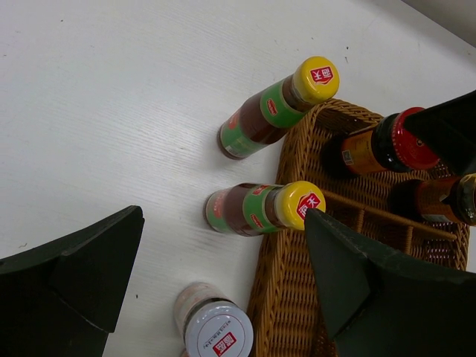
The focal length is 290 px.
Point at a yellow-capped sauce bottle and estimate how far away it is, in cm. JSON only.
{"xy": [273, 111], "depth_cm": 25.0}
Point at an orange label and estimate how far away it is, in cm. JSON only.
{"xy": [358, 155], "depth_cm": 34.9}
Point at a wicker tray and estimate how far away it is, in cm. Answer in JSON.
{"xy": [285, 314], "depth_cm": 37.4}
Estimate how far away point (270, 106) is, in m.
0.25
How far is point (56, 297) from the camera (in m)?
0.08
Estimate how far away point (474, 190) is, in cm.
33.1
